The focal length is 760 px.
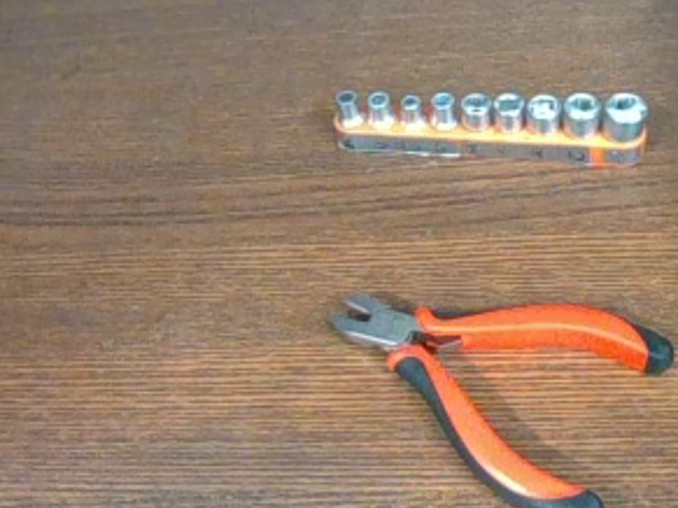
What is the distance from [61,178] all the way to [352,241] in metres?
0.130

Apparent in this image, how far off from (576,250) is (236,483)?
139mm

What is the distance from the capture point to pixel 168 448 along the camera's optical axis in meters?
0.250

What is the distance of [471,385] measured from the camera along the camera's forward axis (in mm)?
239

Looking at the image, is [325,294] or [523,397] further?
[325,294]

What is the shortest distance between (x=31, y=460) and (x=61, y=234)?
0.094 metres

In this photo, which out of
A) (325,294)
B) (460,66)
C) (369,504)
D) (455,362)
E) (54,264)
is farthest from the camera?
(460,66)

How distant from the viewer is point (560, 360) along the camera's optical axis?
0.778 ft

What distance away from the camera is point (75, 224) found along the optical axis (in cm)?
31.9

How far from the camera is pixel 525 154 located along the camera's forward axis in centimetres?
29.4

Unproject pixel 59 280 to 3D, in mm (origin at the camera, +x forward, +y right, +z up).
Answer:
(303, -101, -11)

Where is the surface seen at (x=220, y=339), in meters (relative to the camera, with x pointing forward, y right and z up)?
(0.271, -0.040, -0.030)

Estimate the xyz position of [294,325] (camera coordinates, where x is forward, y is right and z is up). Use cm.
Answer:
(26.8, -1.4, -2.5)

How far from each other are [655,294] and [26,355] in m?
0.219

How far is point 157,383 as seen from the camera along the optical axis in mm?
266

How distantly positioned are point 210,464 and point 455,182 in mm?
136

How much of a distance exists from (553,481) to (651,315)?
72mm

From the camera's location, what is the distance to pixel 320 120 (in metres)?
0.328

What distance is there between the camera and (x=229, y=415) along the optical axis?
9.94 inches

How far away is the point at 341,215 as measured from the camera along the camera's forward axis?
29.4cm

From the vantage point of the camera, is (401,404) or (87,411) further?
(87,411)

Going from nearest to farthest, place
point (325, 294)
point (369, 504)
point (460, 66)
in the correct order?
point (369, 504)
point (325, 294)
point (460, 66)

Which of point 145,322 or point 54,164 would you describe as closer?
point 145,322
